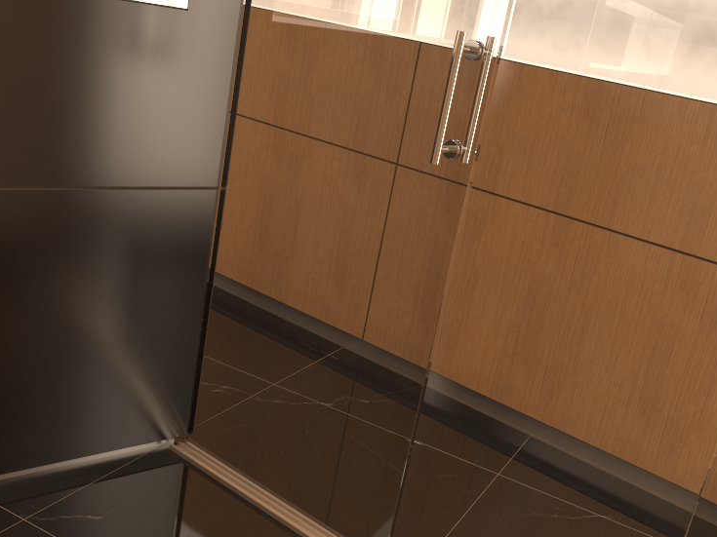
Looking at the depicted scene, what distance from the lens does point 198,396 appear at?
2.90 meters

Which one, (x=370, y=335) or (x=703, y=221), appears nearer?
(x=370, y=335)

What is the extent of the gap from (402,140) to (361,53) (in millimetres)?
266

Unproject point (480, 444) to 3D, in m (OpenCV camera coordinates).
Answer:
(0.48, 0.70, 3.42)

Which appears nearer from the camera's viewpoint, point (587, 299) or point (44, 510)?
point (44, 510)

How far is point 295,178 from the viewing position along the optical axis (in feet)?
8.24

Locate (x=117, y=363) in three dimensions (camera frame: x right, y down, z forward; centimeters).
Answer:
(-75, 30, 269)

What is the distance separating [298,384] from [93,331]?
0.64m

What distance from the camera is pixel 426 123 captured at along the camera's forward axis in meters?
2.22

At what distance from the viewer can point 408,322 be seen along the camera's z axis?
2.33 m

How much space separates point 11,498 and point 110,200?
934mm

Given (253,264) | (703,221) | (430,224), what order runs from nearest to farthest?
1. (430,224)
2. (253,264)
3. (703,221)

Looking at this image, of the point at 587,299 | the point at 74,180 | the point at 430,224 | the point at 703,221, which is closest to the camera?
the point at 430,224

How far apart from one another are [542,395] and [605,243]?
671 mm

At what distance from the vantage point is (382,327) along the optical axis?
2382mm

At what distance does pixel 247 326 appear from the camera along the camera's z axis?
2.71m

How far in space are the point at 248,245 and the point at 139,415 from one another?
2.25 feet

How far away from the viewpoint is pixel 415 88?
2.23 meters

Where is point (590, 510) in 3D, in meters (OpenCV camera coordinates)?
(0.83, 0.87, 3.08)

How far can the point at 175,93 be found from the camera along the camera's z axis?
2514 millimetres

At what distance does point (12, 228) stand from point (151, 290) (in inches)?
19.3

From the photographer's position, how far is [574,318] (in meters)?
3.34
